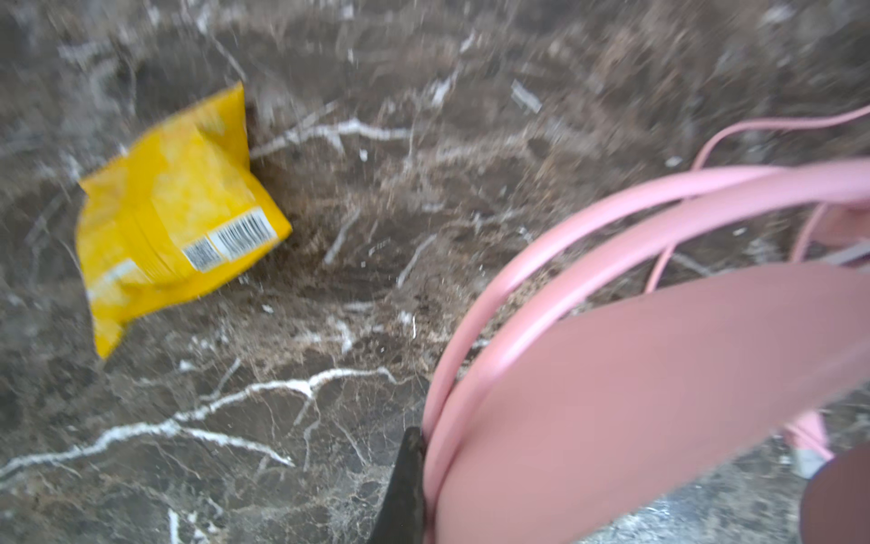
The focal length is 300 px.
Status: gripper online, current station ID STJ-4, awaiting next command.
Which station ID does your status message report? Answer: STJ-4
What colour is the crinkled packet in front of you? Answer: The packet is yellow.
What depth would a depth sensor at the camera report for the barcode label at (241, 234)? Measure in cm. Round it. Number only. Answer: 17
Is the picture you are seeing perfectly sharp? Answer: No, the picture is somewhat blurry.
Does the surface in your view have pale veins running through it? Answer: Yes, it does.
